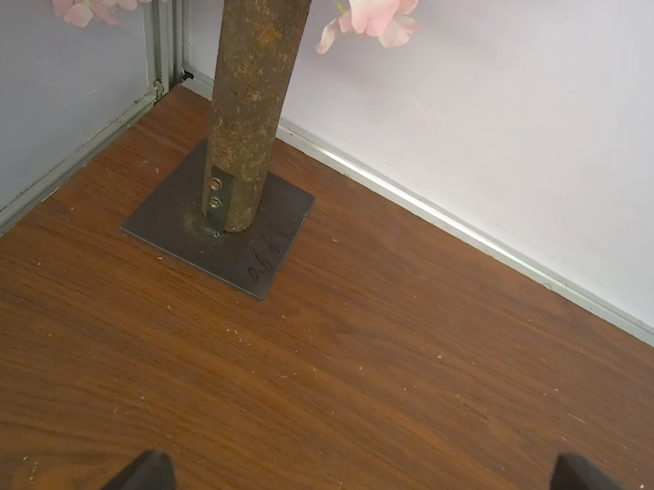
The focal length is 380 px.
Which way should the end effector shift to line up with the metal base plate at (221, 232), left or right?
Left.
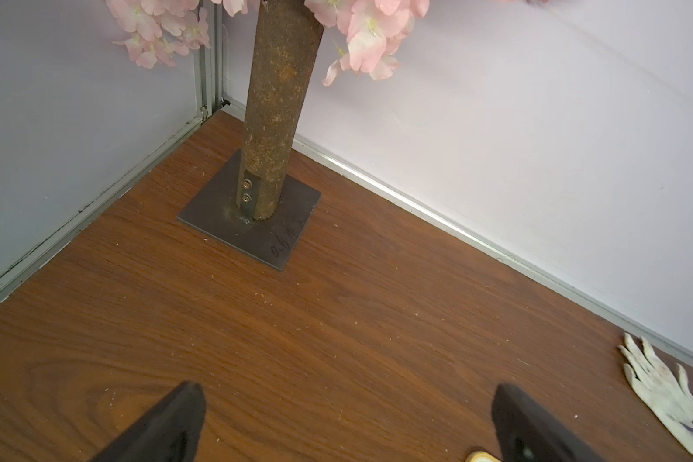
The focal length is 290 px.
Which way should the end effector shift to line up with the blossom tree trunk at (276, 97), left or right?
Left.
